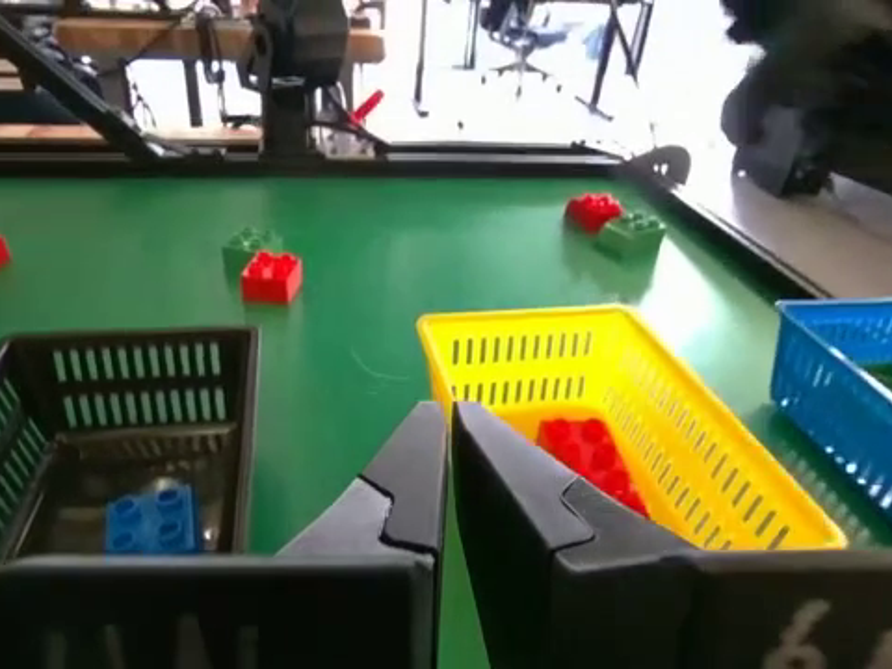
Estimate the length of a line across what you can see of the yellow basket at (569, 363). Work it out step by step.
Physical span ≈ 16.2 cm
Opposite edges: (452, 314), (824, 513)
Apparent span = √((824 − 452)² + (513 − 314)²) = 422 px
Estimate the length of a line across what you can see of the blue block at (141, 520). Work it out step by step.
Physical span ≈ 3.3 cm
Opposite edges: (106, 520), (196, 520)
Apparent span = 196 − 106 = 90 px
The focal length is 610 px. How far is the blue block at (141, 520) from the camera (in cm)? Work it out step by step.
Depth = focal length × physical span / apparent span = 610 × 3.3 / 90 = 22.4 cm
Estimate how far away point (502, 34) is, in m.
4.025
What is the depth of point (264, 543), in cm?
24.6
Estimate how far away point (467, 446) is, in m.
0.089
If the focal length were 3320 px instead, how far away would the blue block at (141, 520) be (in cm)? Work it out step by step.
Depth = focal length × physical span / apparent span = 3320 × 3.3 / 90 = 121.7 cm
